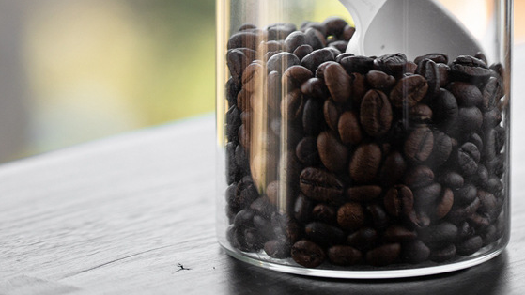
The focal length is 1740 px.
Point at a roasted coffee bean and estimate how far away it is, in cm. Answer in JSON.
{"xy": [376, 113], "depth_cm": 45.6}
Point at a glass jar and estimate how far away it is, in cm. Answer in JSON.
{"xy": [365, 2], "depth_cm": 47.3}
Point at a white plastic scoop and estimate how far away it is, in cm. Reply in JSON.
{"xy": [364, 4], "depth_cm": 47.3}
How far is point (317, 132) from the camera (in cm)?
46.0
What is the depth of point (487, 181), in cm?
47.6
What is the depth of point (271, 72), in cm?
47.2
